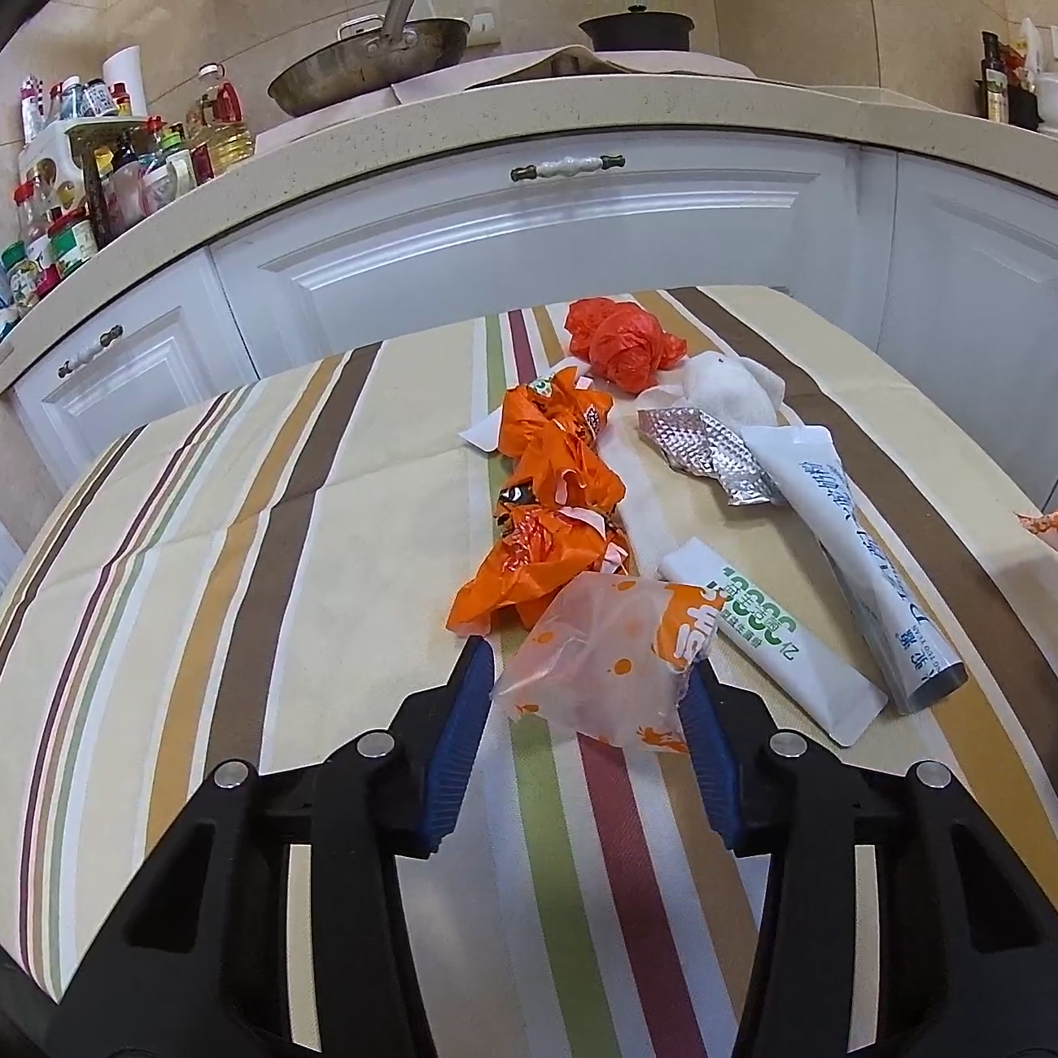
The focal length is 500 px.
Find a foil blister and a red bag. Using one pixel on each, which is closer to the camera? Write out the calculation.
Foil blister: at (706, 455), depth: about 20.8 cm
Red bag: at (625, 343), depth: about 24.7 cm
Compare the depths: 20.8 < 24.7
Answer: foil blister
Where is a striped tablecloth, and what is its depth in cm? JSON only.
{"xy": [257, 570], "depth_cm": 20.6}
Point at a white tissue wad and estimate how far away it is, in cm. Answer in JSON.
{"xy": [731, 386], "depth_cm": 21.4}
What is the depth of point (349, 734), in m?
0.144
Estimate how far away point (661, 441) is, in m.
0.224
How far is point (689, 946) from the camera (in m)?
0.090
